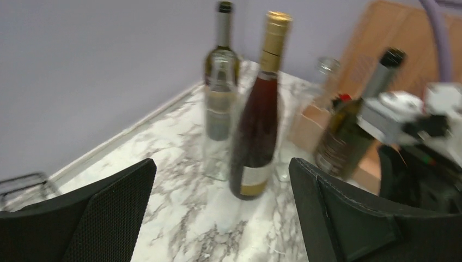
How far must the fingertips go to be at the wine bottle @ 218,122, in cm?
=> Roughly 24.6 cm.
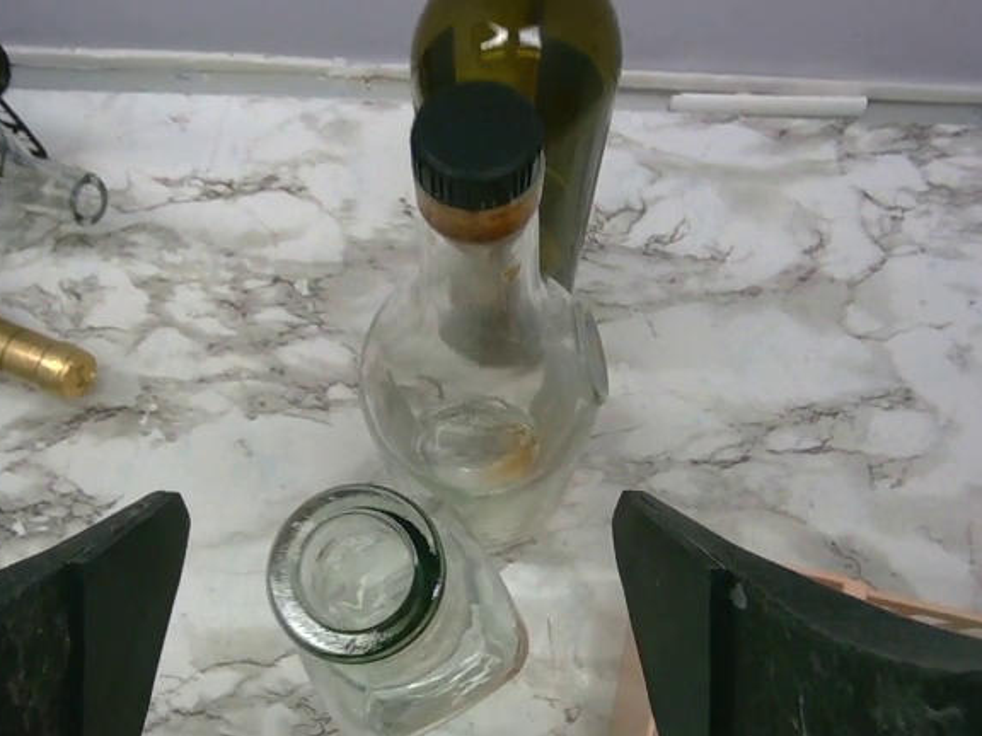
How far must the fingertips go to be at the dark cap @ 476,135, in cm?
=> Roughly 7.9 cm.
